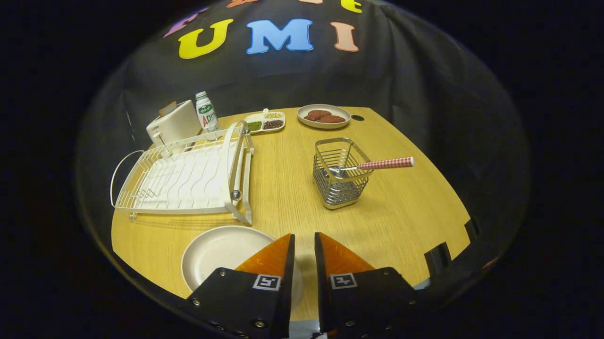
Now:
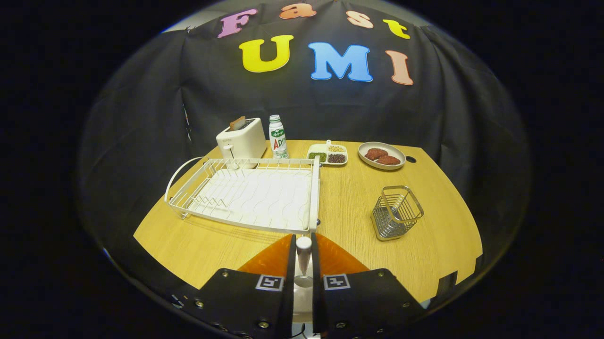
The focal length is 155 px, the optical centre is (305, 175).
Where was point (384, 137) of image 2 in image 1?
[329, 101]
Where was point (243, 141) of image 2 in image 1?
[170, 124]
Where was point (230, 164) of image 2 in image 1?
[163, 152]
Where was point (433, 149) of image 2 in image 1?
[384, 109]
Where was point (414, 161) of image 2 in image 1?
[362, 119]
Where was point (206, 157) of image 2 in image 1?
[149, 153]
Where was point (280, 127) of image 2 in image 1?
[207, 102]
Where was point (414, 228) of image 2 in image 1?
[369, 189]
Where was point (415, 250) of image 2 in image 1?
[378, 216]
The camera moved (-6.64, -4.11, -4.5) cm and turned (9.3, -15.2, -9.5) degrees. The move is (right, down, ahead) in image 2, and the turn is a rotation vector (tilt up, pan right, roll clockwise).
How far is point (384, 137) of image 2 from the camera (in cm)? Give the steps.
In image 1: (329, 101)
Lens distortion: too large to triangulate
Depth by eye ≈ 83.3 cm
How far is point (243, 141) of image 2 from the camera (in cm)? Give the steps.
In image 1: (170, 124)
Lens distortion: too large to triangulate
Depth by eye ≈ 45.6 cm
